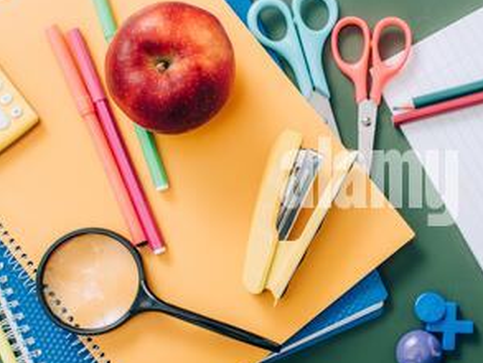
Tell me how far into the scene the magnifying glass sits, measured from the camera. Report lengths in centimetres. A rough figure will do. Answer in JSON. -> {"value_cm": 77}
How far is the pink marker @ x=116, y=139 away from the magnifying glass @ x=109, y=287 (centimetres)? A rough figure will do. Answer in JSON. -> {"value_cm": 10}
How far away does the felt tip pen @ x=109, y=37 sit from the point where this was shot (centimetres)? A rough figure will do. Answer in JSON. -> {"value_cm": 77}
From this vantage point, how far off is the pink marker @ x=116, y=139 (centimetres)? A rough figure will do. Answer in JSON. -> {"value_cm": 77}
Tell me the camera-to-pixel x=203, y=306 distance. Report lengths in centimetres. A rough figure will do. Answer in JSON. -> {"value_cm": 78}
